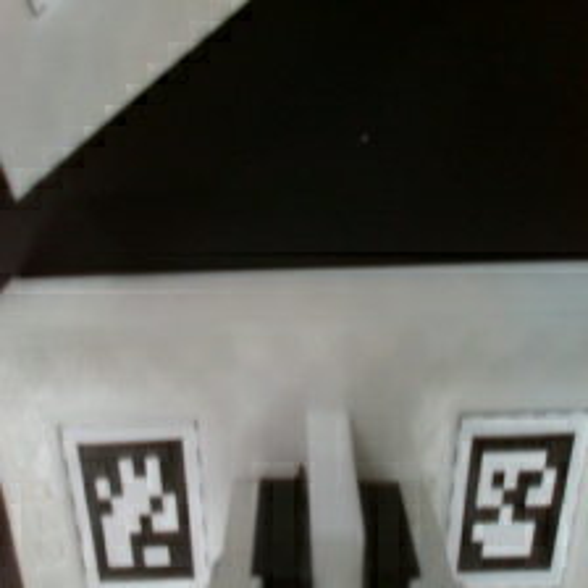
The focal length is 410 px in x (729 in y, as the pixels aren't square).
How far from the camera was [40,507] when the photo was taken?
0.077 m

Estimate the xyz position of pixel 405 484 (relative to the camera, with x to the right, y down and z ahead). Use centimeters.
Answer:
(2.0, 2.0, 7.6)

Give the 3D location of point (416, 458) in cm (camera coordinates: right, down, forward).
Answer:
(2.2, 1.7, 7.6)

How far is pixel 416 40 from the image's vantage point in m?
0.076

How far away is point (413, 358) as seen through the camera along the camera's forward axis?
72 millimetres

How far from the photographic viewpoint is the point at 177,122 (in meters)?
0.079

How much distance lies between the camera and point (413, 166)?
0.267ft

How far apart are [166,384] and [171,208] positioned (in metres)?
0.021

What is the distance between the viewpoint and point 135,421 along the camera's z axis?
0.074m

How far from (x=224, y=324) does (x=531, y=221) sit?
6.2cm

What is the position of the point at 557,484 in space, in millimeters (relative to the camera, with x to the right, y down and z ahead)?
(48, 20, 77)

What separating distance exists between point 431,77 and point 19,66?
7.0 centimetres

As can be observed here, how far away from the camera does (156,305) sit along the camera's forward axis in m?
0.070

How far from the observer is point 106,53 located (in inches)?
2.59

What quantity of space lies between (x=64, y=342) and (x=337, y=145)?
0.173ft

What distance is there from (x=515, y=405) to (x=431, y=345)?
0.017 m

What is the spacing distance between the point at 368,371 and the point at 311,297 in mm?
13

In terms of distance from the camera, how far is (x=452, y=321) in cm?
7.1
